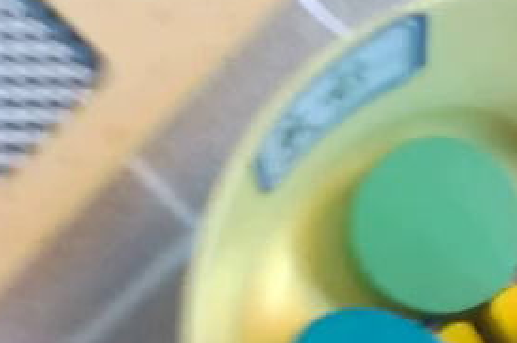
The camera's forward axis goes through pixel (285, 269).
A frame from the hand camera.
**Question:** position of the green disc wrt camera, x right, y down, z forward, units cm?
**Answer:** [2.7, -1.0, 20.3]

